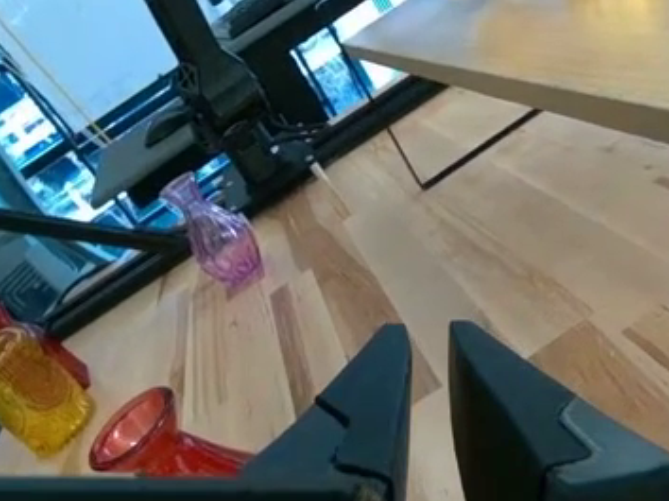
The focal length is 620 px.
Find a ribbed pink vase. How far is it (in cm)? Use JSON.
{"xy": [225, 248], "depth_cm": 58.1}
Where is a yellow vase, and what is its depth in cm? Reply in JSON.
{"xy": [19, 384], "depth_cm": 50.1}
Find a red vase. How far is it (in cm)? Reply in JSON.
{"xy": [140, 447], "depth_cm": 24.9}
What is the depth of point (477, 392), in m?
0.082
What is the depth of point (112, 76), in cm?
328.4
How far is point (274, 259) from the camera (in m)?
0.602
